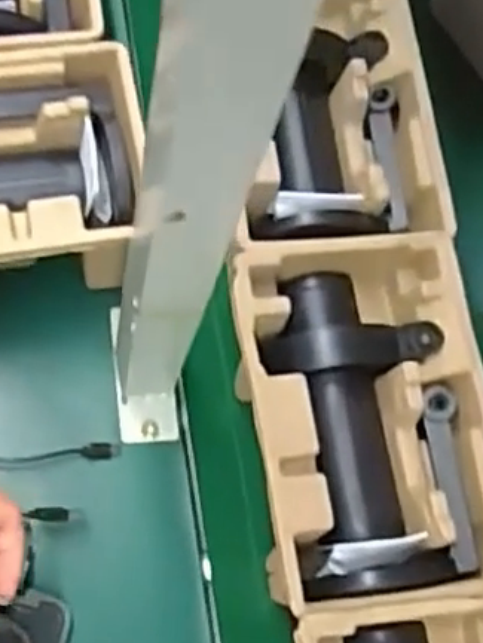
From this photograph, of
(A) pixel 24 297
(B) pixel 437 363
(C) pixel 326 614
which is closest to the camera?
(C) pixel 326 614

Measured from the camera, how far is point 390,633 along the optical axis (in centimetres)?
54.4

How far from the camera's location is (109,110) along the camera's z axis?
611mm

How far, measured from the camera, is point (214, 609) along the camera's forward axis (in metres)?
0.621

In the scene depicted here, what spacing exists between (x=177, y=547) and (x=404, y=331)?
211 millimetres

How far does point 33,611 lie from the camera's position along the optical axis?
570mm

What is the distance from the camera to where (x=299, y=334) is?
0.583m

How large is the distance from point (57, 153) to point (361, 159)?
0.214 m

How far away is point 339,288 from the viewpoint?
25.16 inches

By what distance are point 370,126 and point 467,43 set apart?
18.8cm

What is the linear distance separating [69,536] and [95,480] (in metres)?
0.042

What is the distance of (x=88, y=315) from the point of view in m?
0.660

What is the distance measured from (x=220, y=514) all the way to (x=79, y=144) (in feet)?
0.885

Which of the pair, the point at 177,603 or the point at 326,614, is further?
the point at 177,603

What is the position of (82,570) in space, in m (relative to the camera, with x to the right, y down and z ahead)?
(-0.109, 0.171, 0.617)

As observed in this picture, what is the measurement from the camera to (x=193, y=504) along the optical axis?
63.2 cm

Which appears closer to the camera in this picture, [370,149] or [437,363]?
[437,363]

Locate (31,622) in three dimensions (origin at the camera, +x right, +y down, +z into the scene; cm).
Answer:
(-13.3, 19.2, 56.9)

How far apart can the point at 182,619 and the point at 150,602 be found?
0.024m

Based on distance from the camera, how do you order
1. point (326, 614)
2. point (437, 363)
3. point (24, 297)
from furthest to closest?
point (24, 297) → point (437, 363) → point (326, 614)

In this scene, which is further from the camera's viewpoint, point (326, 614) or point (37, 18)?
point (37, 18)

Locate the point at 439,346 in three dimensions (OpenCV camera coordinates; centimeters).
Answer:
(12.3, 1.6, 58.9)

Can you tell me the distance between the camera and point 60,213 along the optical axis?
561mm
